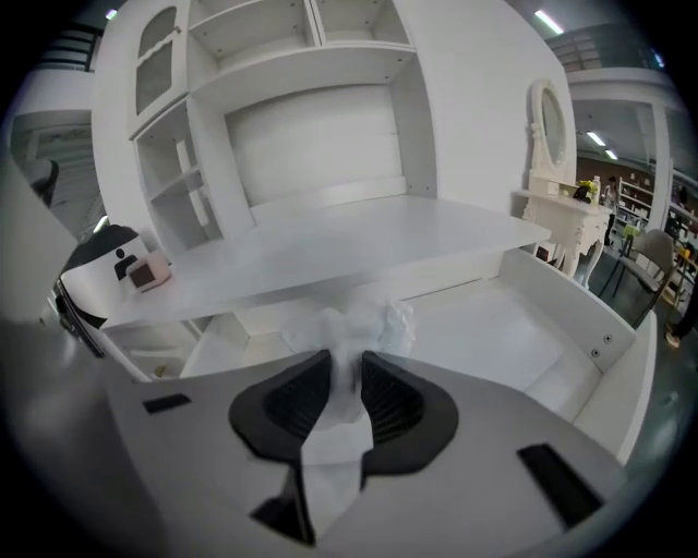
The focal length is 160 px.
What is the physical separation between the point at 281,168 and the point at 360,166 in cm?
32.5

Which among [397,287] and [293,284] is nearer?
[293,284]

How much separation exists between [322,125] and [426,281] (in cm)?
69.7

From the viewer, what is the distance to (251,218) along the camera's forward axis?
0.601 m

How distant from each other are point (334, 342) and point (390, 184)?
2.346 feet

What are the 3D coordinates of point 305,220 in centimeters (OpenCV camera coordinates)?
(-12.7, -15.0, 44.6)

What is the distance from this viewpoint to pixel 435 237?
20.9 centimetres

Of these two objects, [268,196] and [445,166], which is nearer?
[445,166]

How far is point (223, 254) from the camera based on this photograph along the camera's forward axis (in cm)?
30.9

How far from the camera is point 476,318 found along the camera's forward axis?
218 millimetres

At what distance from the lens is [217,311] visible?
5.94 inches

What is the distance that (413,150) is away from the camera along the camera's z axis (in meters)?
0.509

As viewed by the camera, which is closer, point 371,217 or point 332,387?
point 332,387

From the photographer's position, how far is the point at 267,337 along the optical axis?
0.862ft

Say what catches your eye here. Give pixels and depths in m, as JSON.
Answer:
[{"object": "crumpled white paper", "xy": [350, 332], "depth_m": 0.112}]

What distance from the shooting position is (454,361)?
174 millimetres

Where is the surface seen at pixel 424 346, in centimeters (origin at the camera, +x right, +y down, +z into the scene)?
(10.0, 9.8, 20.3)

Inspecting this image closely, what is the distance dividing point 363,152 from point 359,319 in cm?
72.3
